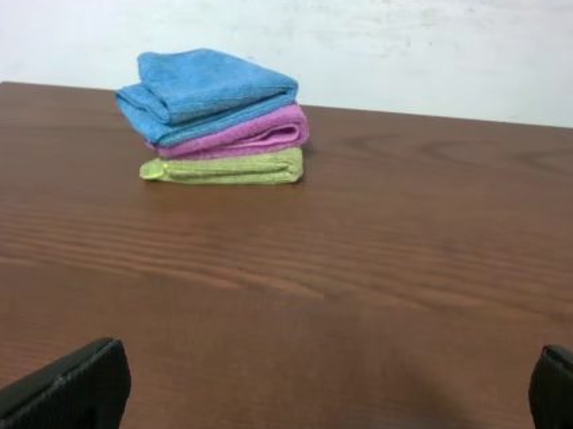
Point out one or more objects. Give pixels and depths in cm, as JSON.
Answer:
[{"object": "folded purple cloth", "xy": [249, 133], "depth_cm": 43.6}]

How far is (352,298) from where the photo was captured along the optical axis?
0.319 meters

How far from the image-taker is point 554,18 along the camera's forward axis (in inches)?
20.24

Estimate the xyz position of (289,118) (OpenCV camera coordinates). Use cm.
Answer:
(0.4, -9.6, 44.1)

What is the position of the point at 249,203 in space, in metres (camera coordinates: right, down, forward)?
(-0.033, -0.010, 0.418)

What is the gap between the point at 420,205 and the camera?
410 millimetres

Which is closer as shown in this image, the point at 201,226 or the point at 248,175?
the point at 201,226

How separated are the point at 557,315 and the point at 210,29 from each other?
544mm

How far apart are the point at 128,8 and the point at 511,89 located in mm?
538

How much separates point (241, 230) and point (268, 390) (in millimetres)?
155

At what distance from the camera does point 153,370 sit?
27.8 centimetres

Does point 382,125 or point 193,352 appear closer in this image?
point 193,352

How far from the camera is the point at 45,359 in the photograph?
0.943 feet

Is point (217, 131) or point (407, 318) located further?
point (217, 131)

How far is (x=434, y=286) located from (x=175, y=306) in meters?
0.189

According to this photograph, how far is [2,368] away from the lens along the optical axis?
283 millimetres

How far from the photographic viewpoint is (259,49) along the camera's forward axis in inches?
24.21

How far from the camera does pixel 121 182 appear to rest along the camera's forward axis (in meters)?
0.453
